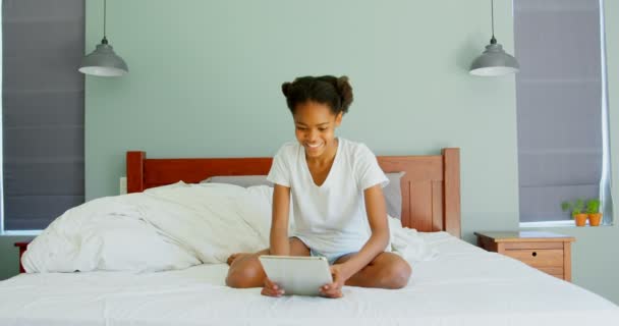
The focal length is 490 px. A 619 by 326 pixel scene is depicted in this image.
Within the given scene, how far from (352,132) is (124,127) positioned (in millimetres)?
1347

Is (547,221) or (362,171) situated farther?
(547,221)

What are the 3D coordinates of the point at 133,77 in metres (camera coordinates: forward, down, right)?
(2.93, -0.50, -1.04)

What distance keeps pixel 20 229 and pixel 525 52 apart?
3.25 m

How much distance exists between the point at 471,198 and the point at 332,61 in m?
1.14

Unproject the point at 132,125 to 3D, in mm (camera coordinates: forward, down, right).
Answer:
(2926, -220, -1045)

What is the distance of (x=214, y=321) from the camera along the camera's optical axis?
44.6 inches

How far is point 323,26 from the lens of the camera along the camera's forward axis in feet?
9.55

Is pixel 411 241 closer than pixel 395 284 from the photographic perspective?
No

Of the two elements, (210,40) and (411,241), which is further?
(210,40)

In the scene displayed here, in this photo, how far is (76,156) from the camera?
2988mm

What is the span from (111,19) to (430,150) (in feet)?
6.68

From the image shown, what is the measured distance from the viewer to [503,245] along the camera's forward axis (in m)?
2.53

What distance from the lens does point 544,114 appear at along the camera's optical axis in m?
2.99

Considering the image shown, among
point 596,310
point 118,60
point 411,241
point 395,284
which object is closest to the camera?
point 596,310

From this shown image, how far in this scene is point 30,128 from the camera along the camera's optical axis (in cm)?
301

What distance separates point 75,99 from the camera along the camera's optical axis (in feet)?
9.82

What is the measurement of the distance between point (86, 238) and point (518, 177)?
2.38 metres

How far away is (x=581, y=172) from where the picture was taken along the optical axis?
298 centimetres

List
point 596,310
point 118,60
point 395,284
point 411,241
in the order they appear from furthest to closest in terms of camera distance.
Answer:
1. point 118,60
2. point 411,241
3. point 395,284
4. point 596,310

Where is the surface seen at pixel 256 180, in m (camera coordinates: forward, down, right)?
(2.56, 0.09, -0.28)

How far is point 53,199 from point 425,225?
222 centimetres

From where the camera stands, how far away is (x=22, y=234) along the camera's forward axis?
298 centimetres
